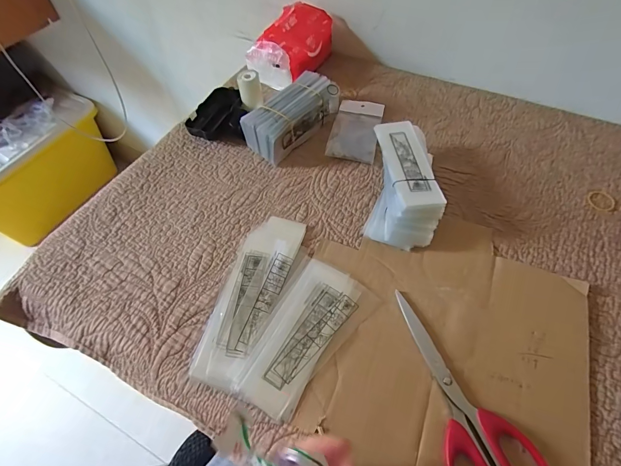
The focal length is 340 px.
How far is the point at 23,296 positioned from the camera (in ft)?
1.257

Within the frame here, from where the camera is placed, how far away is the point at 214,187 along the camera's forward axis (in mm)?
466

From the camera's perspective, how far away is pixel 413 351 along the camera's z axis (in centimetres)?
33.1

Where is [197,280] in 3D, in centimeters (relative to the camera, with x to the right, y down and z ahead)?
(-12.8, 5.4, 38.5)

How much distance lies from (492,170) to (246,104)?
0.375 meters

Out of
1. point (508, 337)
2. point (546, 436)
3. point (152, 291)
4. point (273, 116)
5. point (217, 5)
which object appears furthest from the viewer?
point (217, 5)

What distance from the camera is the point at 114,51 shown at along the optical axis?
3.024 feet

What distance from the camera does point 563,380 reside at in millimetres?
313

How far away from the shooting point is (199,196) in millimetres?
456

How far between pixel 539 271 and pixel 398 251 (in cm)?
15.5

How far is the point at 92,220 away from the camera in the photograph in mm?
434

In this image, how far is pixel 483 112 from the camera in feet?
1.766

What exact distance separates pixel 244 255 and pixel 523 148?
426mm

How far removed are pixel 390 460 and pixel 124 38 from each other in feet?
3.634

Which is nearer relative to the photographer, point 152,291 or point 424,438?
point 424,438

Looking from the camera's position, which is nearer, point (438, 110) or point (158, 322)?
point (158, 322)

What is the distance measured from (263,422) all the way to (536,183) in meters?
0.446

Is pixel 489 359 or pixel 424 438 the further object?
pixel 489 359

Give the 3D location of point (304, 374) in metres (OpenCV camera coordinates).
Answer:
(-0.006, 0.134, 0.320)

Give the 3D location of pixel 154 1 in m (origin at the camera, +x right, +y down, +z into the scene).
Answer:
(-0.357, -0.531, 0.776)

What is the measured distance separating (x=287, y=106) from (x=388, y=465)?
431mm

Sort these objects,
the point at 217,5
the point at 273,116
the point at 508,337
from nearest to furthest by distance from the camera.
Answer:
the point at 508,337, the point at 273,116, the point at 217,5

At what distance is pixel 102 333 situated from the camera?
1.166ft
